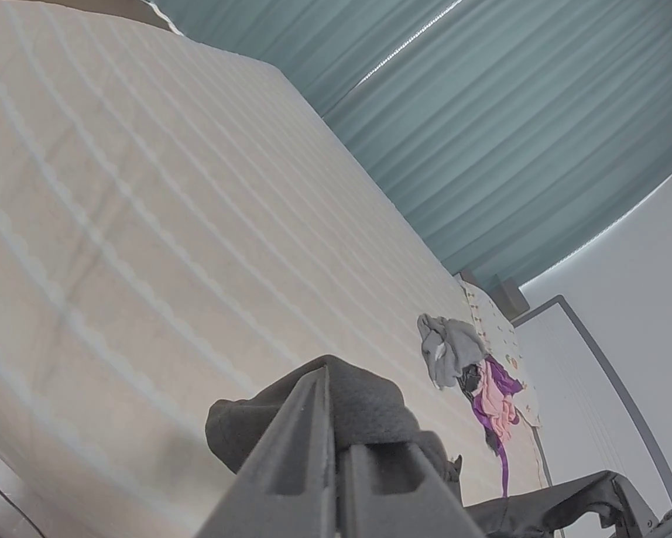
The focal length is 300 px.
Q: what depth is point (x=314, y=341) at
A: 46.2 cm
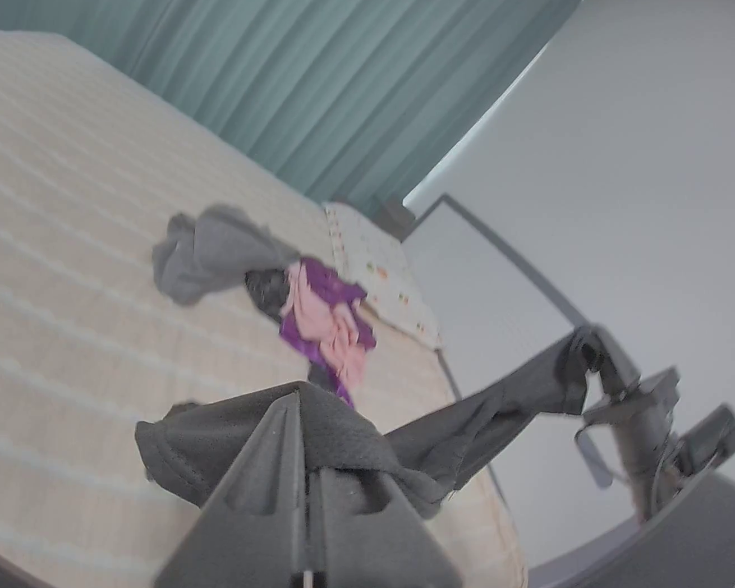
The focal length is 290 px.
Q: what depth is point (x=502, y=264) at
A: 103.6 cm
